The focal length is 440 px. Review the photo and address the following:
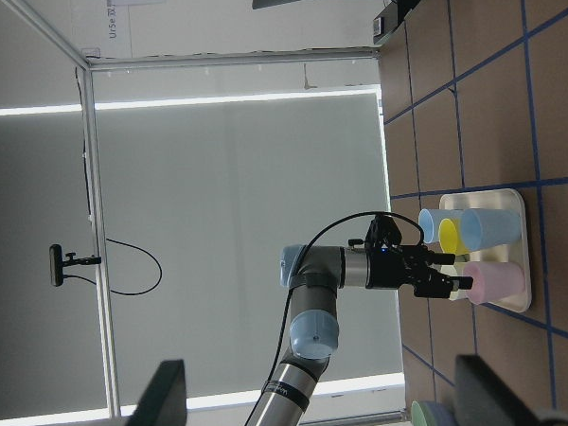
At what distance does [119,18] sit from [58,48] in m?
1.512

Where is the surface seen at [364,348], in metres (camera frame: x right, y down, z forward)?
(0.446, 0.749, 2.432)

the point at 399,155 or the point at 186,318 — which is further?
the point at 186,318

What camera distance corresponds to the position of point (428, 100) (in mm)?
1079

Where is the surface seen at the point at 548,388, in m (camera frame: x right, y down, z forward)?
(0.441, 0.293, 0.731)

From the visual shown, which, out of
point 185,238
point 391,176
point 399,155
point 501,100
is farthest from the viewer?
point 185,238

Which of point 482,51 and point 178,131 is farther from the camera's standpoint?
point 178,131

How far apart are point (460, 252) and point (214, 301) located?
1.817 meters

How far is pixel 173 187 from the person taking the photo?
2458 millimetres

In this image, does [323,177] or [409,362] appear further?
[323,177]

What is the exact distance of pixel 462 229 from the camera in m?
0.806

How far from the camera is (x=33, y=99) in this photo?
7.702ft

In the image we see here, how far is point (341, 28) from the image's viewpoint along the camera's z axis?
8.352 feet

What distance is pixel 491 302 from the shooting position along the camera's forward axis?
878 mm

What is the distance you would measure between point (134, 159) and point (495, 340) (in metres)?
2.082

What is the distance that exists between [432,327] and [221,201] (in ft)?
5.045

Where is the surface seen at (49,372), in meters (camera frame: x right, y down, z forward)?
(-1.256, 0.855, 2.361)

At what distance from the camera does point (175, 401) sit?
13.3cm

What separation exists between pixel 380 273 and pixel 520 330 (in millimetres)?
295

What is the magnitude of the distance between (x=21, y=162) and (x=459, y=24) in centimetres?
228.5

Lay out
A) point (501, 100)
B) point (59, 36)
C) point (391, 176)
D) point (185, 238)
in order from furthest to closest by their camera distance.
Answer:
point (185, 238), point (391, 176), point (59, 36), point (501, 100)

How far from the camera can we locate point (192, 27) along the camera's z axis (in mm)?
2487

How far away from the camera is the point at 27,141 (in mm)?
2350
